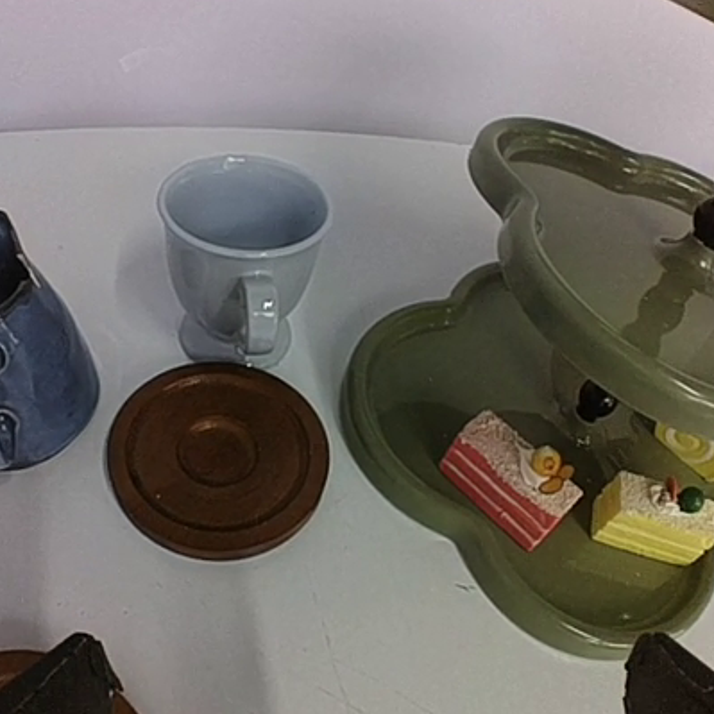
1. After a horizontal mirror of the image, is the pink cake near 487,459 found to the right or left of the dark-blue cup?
left
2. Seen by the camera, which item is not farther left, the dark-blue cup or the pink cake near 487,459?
the pink cake
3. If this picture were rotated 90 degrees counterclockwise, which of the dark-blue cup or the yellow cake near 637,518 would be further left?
the dark-blue cup
